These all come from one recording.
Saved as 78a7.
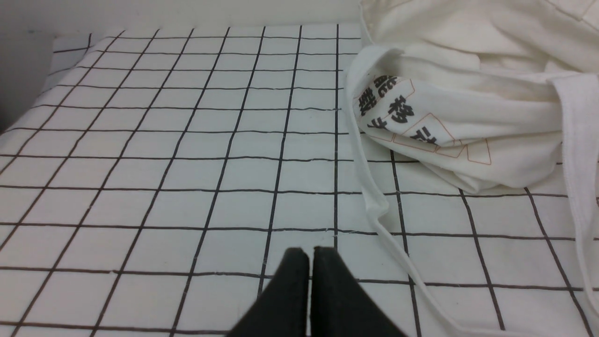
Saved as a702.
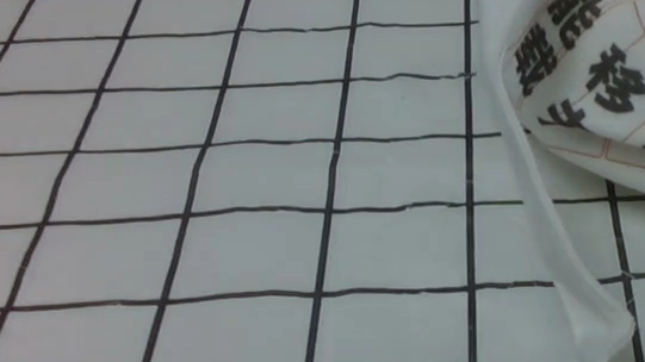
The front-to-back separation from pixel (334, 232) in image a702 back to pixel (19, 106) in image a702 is 0.076 m.
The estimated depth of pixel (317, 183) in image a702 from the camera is 0.367 m.
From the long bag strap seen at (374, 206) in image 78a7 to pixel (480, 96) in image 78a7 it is 0.099 m.
